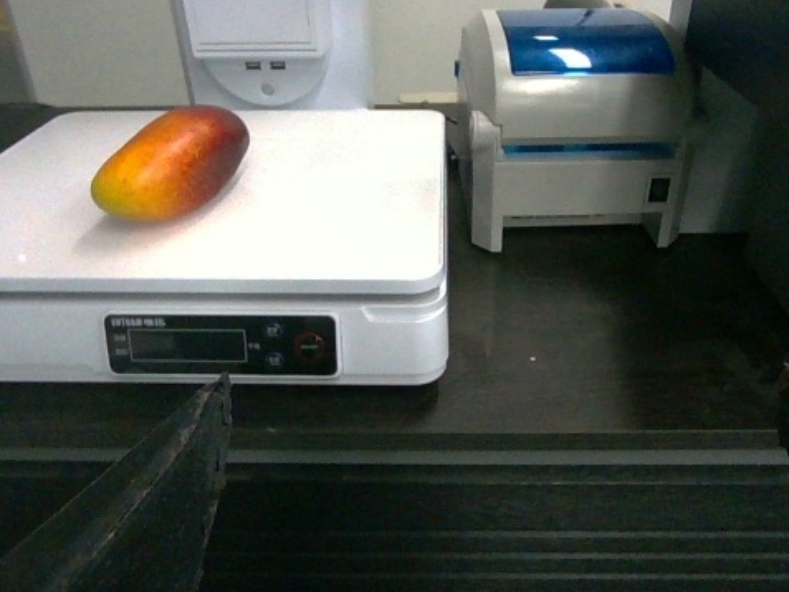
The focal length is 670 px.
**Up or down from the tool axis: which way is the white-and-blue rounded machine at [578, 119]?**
down

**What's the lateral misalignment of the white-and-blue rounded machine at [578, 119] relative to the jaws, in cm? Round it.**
right by 9

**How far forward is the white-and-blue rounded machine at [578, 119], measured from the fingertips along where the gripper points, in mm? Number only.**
409

